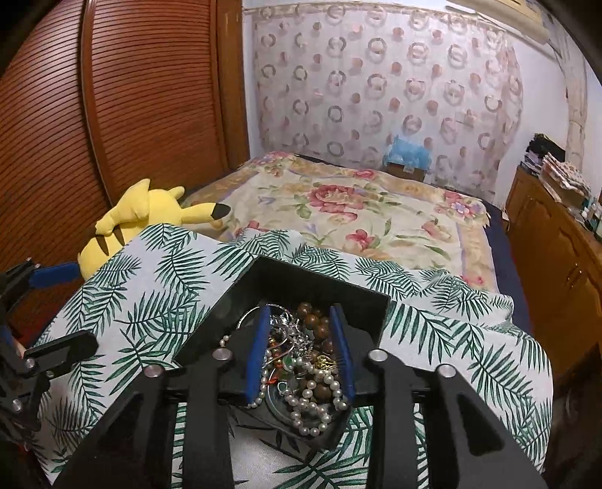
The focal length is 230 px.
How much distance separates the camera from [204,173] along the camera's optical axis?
112.6cm

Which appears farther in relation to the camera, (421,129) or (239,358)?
(421,129)

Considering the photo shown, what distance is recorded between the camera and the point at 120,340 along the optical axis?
0.658 feet

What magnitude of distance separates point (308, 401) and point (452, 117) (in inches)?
78.05

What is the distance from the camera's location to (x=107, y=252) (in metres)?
0.480

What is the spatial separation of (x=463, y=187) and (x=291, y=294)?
1957mm

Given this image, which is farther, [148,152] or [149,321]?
[148,152]

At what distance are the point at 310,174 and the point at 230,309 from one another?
113.4cm

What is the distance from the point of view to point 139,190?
0.551m

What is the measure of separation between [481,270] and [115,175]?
1423mm

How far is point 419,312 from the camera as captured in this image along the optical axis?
8.93 inches

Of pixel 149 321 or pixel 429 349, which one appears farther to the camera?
pixel 149 321

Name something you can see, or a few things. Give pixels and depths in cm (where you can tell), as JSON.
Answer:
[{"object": "wooden slatted door", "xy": [113, 94]}, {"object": "box", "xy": [233, 297], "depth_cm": 19.8}]

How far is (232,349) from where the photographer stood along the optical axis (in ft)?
0.273

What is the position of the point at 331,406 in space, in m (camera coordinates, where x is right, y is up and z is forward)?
(0.025, -0.121, 0.154)

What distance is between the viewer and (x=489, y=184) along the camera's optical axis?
136.9cm

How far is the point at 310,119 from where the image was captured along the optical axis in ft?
5.840

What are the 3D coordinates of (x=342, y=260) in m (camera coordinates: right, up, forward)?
(0.126, -0.020, 0.678)
